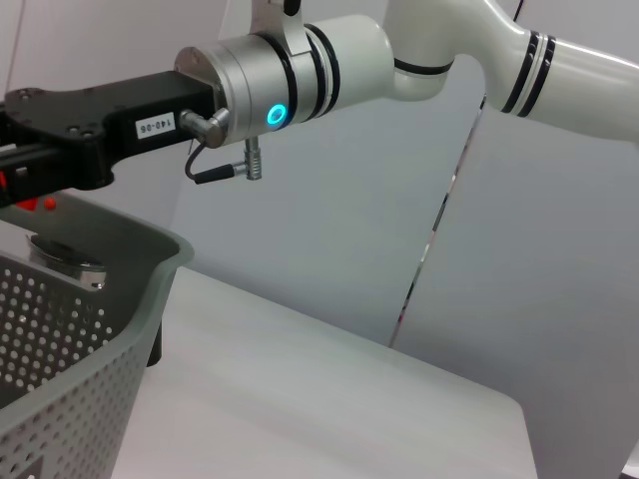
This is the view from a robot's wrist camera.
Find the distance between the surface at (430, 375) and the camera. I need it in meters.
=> ~0.840 meters
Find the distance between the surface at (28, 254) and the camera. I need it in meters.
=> ~0.555 meters
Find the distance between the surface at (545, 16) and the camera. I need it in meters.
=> ~0.832 meters
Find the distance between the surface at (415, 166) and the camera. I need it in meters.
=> ~0.897 meters
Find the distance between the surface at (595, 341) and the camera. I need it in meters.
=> ~0.898 meters
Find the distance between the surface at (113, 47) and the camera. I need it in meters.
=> ~0.678 meters
